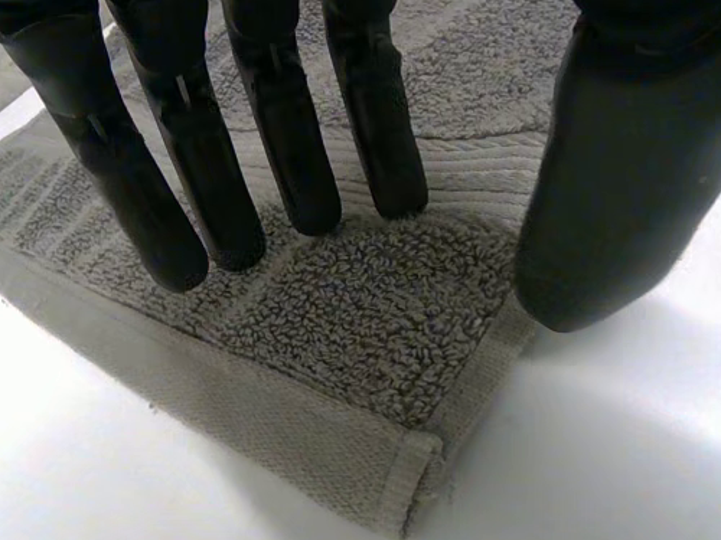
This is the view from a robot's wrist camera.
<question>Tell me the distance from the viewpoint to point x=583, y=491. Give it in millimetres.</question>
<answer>90 millimetres</answer>
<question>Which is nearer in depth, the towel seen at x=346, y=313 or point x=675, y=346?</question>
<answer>point x=675, y=346</answer>
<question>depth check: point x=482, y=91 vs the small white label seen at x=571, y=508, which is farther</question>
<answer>I can't answer that: there isn't a small white label in the photo.</answer>
